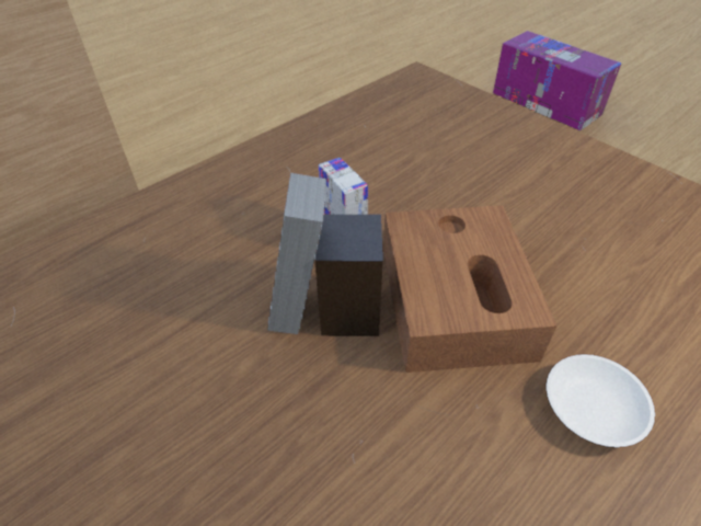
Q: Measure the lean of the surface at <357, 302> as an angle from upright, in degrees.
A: 0 degrees
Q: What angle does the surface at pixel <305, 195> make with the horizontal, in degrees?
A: 12 degrees
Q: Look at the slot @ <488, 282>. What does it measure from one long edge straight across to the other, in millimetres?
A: 32mm
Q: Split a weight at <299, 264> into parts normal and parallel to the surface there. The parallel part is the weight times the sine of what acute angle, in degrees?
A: 90 degrees
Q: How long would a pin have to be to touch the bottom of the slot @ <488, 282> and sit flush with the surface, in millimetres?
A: 48mm
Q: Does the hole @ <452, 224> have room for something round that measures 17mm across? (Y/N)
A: Y
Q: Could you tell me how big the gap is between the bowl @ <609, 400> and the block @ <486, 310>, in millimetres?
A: 17mm
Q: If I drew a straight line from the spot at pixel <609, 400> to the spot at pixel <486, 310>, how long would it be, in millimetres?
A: 142mm
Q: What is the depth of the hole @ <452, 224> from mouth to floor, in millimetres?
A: 10mm
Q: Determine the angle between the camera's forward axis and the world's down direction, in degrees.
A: 44 degrees
